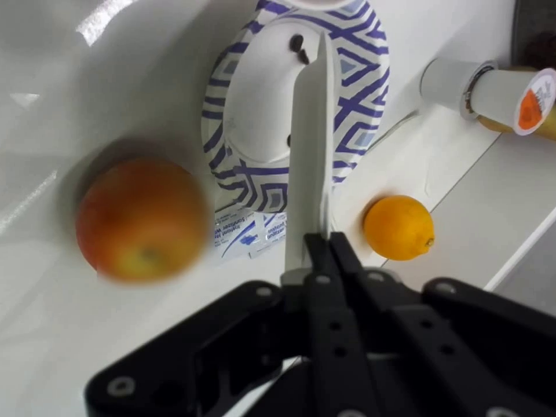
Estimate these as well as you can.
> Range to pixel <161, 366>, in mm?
89 millimetres
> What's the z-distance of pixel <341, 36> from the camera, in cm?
30.3 centimetres
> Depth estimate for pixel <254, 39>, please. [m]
0.280 metres
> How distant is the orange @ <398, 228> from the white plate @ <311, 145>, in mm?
266 millimetres
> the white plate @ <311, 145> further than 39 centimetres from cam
No
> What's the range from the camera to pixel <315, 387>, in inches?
3.0 inches
